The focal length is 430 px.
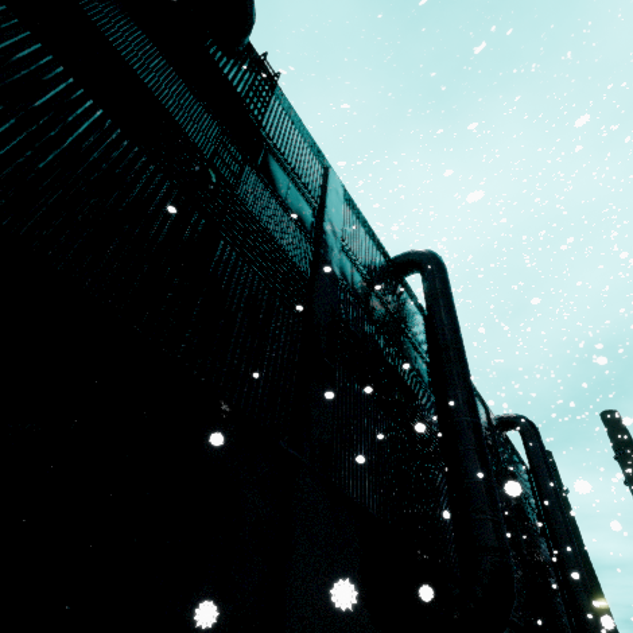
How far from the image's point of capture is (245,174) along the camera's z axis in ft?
30.3

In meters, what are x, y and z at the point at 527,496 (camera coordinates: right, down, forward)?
(12.01, 10.19, 25.12)

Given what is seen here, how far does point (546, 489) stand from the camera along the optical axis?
21899 mm

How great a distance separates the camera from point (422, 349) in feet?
54.8

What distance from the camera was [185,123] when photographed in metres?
7.87

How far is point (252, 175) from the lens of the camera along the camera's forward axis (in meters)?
9.48

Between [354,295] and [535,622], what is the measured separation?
48.6 feet

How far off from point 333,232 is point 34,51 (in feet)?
26.0

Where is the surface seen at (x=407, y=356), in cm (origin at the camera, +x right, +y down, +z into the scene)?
(320, 137, 1519)

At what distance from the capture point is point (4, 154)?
15.0 ft

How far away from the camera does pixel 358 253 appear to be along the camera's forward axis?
1409 cm

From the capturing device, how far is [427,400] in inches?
589

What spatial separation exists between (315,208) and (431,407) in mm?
7943

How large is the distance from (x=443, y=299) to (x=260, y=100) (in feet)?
28.0

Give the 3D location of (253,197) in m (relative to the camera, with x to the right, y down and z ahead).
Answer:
(-1.33, -2.57, 9.19)

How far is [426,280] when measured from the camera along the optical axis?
15737 mm

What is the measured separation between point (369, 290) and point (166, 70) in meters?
8.59

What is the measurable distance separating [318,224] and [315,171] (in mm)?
2501
